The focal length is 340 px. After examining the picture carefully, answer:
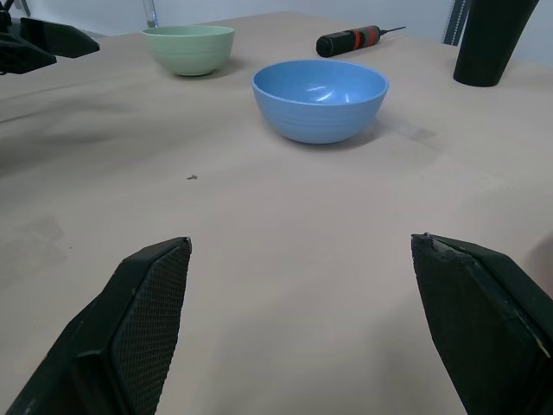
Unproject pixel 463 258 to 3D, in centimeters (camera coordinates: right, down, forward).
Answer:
(4.2, 1.1, 7.5)

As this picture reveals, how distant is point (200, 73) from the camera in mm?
473

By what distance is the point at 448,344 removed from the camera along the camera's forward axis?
0.079 metres

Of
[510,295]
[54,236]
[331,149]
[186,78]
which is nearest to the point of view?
[510,295]

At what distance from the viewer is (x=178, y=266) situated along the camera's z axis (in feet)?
0.300

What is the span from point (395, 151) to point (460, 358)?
283 millimetres

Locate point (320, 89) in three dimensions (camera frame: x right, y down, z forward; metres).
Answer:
(0.053, -0.130, 0.374)

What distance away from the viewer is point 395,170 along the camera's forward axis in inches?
12.06

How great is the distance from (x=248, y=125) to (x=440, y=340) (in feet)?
1.050

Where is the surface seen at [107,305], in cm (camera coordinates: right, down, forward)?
(-3.1, 1.9, 6.4)

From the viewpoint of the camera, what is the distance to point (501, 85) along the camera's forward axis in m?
0.479

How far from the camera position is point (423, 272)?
0.093 metres

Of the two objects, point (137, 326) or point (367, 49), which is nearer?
point (137, 326)

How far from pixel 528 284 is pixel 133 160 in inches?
12.31

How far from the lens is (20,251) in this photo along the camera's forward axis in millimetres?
231

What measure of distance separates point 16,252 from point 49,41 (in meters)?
0.208

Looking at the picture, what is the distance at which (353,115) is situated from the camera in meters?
0.287

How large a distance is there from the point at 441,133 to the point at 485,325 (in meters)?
0.340

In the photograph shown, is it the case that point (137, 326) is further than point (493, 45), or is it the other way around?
point (493, 45)

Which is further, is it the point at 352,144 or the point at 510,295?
the point at 352,144

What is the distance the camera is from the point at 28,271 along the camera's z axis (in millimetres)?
217

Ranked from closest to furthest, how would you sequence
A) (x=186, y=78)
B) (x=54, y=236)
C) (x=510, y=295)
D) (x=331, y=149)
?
(x=510, y=295) < (x=54, y=236) < (x=331, y=149) < (x=186, y=78)

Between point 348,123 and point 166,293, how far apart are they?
0.247m
